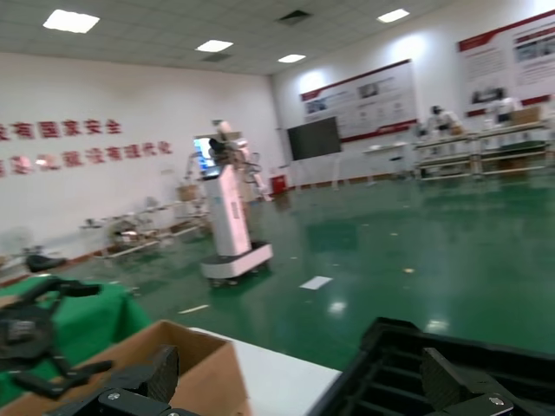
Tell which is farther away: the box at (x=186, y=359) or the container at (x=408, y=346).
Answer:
the box
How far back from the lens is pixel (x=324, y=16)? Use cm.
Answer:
609.3cm
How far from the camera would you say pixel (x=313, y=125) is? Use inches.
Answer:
314.5in
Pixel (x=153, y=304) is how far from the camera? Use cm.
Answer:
329.4cm
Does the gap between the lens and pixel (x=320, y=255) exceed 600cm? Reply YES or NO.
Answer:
NO
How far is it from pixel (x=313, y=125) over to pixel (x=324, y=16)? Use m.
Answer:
2.415m
